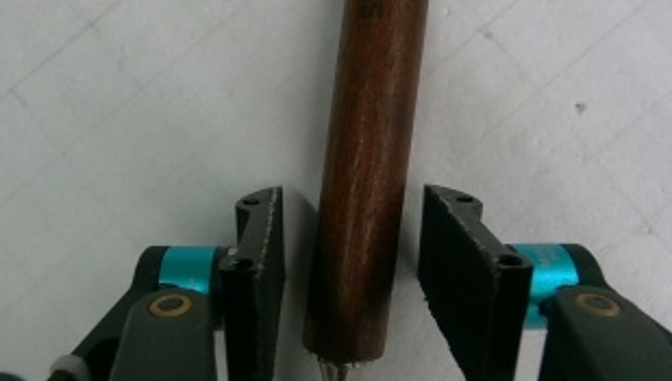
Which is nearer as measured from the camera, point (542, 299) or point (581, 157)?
point (542, 299)

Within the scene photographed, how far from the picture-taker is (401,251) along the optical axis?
0.111 meters

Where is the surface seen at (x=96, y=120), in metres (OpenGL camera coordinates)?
(-0.056, 0.016, -0.107)

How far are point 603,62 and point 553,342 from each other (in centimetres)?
7.7

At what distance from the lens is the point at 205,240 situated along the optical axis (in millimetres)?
108

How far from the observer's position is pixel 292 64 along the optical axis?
111 mm

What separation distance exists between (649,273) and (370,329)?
0.072m

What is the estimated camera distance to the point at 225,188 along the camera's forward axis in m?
0.108

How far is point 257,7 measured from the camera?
0.111 metres

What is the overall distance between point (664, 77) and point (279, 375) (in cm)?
11.4

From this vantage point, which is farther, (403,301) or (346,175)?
(403,301)

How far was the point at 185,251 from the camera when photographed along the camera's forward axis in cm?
7.9

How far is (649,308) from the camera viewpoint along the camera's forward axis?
114 millimetres

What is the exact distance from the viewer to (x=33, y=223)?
105mm

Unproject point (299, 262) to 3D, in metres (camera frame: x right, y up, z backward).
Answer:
(-0.009, -0.017, -0.109)

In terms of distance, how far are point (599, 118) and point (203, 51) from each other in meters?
0.094

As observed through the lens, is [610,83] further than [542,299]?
Yes
